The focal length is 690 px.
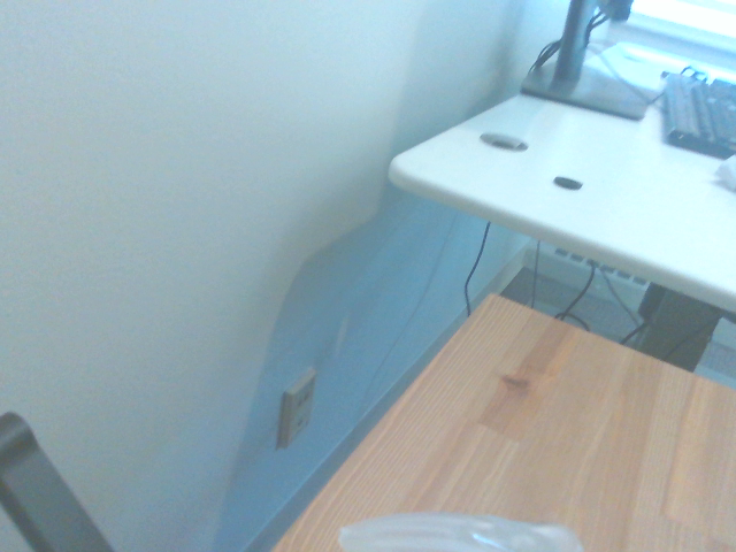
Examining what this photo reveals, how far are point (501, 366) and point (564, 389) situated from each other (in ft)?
0.164

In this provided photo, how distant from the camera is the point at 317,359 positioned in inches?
44.19

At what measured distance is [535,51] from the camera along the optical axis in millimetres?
1527

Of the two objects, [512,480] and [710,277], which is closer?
[512,480]

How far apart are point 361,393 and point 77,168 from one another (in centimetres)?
93.5

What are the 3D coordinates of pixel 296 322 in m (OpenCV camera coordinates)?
(-0.098, 0.055, 0.995)

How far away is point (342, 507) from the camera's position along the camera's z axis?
405 millimetres

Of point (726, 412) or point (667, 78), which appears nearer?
point (726, 412)

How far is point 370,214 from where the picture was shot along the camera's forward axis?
108.1 cm

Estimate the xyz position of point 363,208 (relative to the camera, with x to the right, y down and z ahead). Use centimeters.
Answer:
(-0.1, -11.4, 105.1)

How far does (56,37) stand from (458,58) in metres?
0.789

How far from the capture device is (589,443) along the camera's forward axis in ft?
1.626

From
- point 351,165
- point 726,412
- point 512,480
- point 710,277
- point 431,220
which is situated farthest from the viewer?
point 431,220

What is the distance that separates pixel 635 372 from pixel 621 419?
75mm

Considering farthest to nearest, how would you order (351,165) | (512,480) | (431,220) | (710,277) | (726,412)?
(431,220) → (351,165) → (710,277) → (726,412) → (512,480)

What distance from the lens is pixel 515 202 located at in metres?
0.838

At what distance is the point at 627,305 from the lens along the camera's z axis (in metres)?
2.408

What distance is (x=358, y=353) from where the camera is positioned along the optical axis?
1.288 meters

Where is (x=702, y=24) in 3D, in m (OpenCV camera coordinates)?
(1.146, -0.883, 2.379)

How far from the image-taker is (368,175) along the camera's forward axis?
1019 mm

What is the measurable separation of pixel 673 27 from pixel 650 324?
6.437ft

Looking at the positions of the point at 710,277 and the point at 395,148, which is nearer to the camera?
the point at 710,277

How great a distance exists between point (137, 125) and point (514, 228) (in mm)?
442
